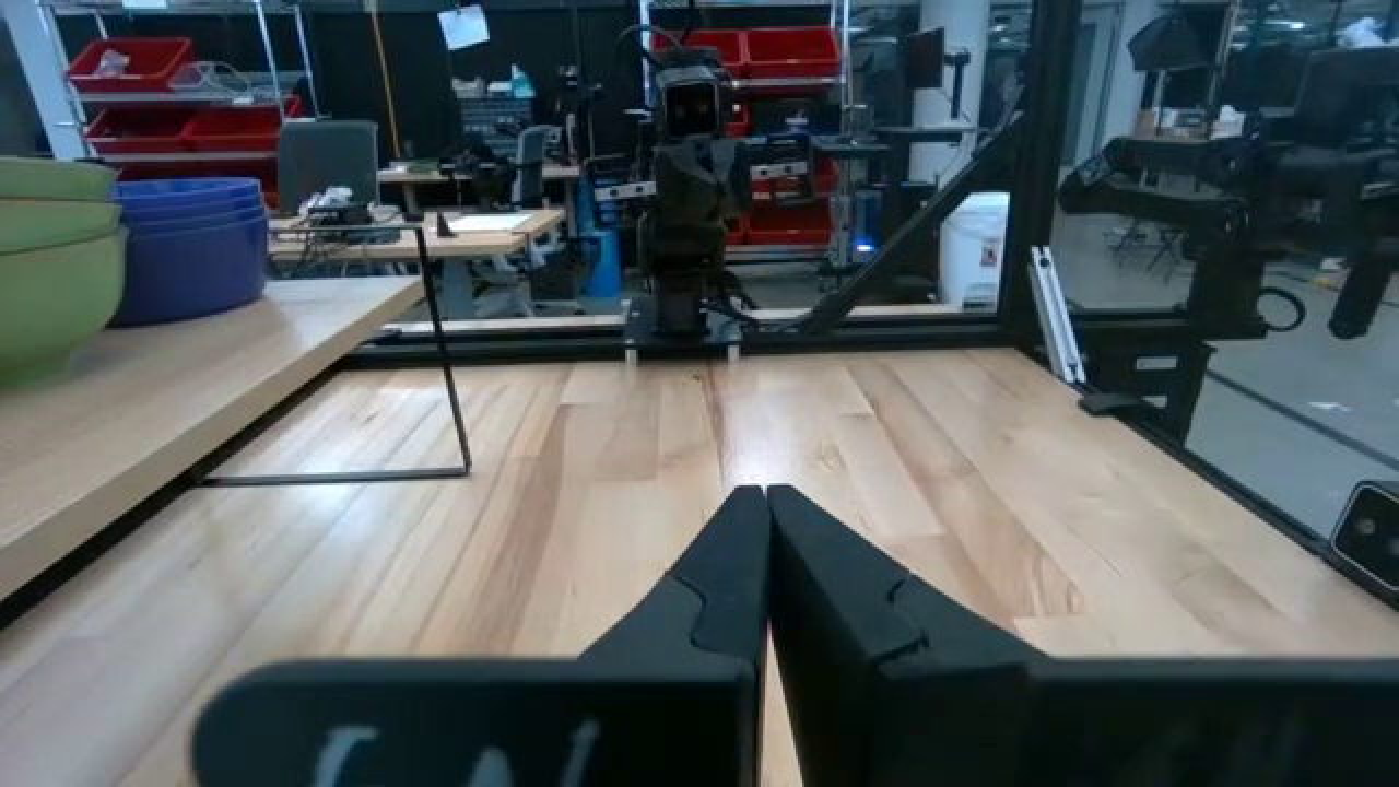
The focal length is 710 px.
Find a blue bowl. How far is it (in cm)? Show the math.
Position in the image: (197, 269)
Edge pixels: (182, 233), (196, 315)
Apparent size = √((196 - 182)² + (315 - 233)²) = 83 px
Real size ≈ 4.4 cm
Depth = focal length × real size / apparent size = 710 × 4.4 / 83 = 37.6 cm
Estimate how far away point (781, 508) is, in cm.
9.6
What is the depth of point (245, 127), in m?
3.472
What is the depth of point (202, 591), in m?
0.402
